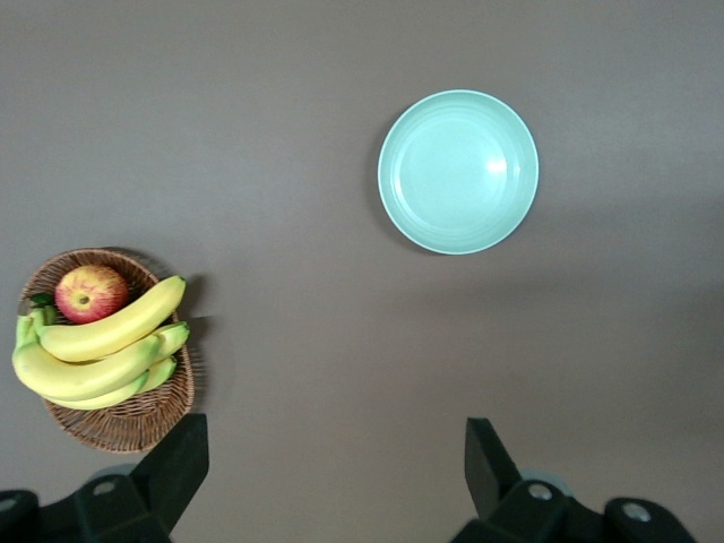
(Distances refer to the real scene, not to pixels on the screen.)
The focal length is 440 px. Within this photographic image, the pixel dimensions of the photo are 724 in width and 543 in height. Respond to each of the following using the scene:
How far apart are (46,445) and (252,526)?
0.312 meters

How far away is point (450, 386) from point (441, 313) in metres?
0.104

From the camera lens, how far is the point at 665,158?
22.14 inches

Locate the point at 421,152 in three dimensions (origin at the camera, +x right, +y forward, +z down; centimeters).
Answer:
(7.0, 55.2, -15.7)

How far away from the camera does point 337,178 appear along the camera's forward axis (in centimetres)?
56.0

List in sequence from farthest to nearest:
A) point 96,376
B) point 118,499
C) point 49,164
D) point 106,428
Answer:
1. point 106,428
2. point 49,164
3. point 96,376
4. point 118,499

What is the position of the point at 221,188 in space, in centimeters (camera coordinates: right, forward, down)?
(-18.4, 55.9, -11.3)

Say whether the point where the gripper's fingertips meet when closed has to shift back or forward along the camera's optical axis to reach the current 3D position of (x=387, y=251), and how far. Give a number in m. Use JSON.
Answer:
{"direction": "forward", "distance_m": 0.411}

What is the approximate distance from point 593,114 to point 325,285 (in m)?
0.407

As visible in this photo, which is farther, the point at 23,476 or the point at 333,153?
the point at 23,476

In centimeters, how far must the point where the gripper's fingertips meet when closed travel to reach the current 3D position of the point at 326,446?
48.9

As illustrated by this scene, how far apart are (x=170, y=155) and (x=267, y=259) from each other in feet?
0.585

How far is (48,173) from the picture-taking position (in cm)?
55.3

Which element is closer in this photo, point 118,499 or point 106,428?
point 118,499

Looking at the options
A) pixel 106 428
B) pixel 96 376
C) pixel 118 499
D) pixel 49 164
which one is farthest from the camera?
pixel 106 428

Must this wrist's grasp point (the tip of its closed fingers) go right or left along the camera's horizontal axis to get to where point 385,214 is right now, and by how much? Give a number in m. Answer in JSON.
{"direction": "right", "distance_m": 0.036}

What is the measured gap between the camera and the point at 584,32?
53.7cm

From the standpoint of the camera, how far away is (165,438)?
5.07 inches

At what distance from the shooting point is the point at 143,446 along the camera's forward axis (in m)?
0.587

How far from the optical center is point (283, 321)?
588 mm

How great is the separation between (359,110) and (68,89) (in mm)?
360

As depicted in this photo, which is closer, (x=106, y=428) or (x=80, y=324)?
(x=80, y=324)

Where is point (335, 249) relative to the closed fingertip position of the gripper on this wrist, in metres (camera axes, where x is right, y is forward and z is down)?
(-0.029, 0.410, -0.097)

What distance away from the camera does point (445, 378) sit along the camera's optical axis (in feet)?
1.979

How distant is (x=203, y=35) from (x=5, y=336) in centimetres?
47.5

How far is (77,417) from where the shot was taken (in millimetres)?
586

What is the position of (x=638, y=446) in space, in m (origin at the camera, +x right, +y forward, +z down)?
(0.391, 0.622, 0.243)
